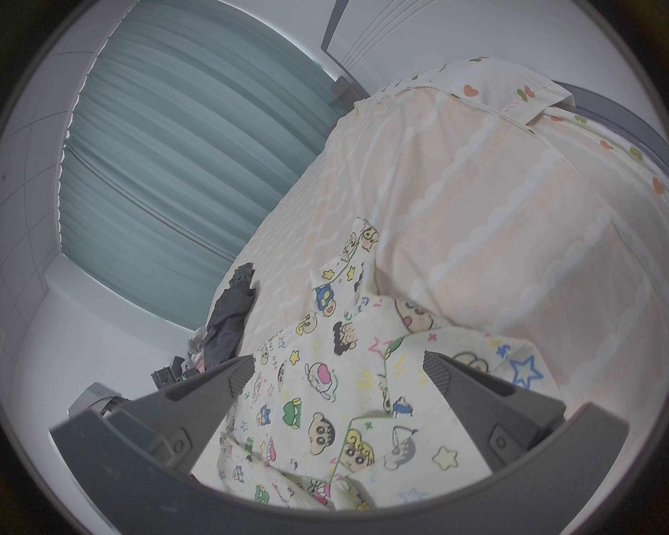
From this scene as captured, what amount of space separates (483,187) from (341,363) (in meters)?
0.26

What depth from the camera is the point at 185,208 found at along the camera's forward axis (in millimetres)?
1238

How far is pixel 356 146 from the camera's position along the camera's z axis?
0.32 meters

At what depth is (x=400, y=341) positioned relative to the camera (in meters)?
0.15

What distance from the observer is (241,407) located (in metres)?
0.32

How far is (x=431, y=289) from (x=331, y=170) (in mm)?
437

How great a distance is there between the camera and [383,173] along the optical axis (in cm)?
23.6

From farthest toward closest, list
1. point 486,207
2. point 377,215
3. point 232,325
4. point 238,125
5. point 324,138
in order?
1. point 324,138
2. point 238,125
3. point 232,325
4. point 377,215
5. point 486,207

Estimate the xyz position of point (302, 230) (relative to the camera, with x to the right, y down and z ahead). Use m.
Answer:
(-0.099, -0.115, 0.545)

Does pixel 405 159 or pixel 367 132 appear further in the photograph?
pixel 367 132

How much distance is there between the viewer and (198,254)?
4.987ft

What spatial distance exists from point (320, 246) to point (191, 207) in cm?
155.0

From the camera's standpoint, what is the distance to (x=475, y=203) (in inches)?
6.01

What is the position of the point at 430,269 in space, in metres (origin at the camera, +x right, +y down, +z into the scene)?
(0.104, 0.002, 0.182)

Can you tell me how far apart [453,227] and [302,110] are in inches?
56.99

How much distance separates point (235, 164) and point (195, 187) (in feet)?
1.32

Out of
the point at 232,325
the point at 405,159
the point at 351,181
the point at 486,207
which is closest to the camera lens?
the point at 486,207

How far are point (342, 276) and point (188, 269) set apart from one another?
2.03 meters

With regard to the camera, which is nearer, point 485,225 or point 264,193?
point 485,225

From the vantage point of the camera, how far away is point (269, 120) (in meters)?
1.02

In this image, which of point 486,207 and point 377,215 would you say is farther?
point 377,215

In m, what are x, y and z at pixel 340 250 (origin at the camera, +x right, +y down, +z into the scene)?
(0.012, -0.030, 0.325)

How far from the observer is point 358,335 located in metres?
0.18
